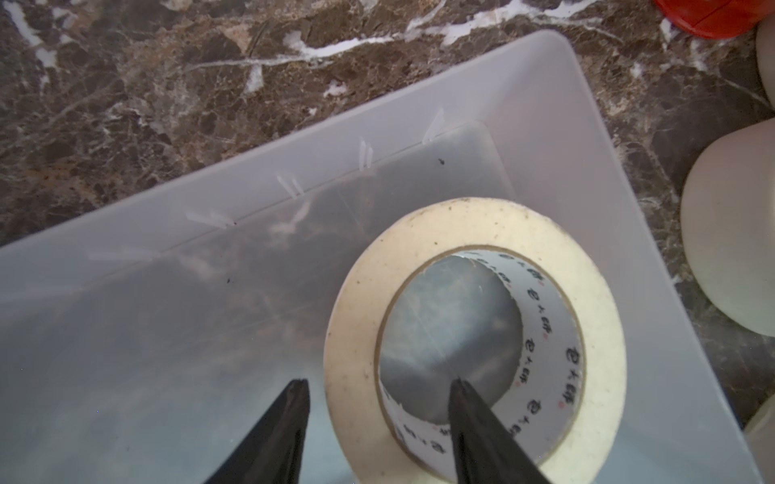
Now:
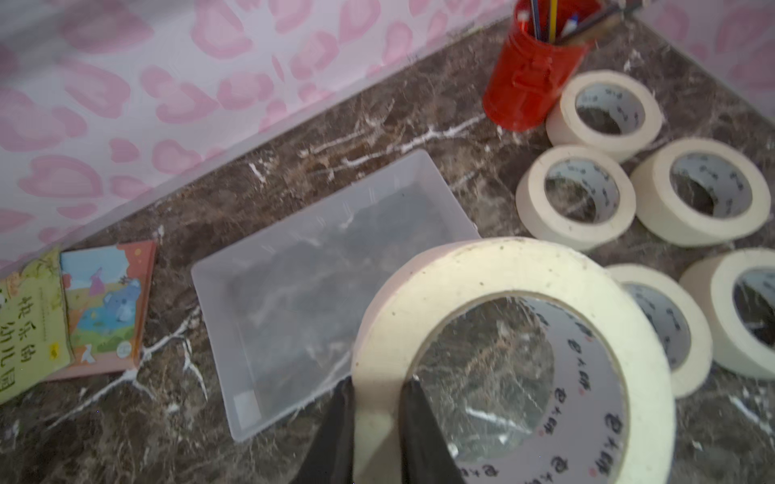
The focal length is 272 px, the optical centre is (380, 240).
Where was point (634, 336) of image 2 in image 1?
moved
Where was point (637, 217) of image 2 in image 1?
out of view
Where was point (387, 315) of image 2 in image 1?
moved
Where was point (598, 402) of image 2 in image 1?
moved
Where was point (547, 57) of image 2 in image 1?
out of view
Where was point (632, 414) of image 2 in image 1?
moved
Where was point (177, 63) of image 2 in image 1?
out of view
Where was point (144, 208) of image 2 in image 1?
out of view
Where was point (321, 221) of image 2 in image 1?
[207, 219]
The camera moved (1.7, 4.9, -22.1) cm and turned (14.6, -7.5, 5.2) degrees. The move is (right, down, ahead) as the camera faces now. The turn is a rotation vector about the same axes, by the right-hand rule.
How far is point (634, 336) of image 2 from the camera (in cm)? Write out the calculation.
Same point in image 1: it moved, so can't triangulate
Estimated depth ≈ 9.1 cm
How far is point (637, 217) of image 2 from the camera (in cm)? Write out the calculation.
Same point in image 1: out of view, so can't triangulate
Estimated depth ≈ 33.5 cm
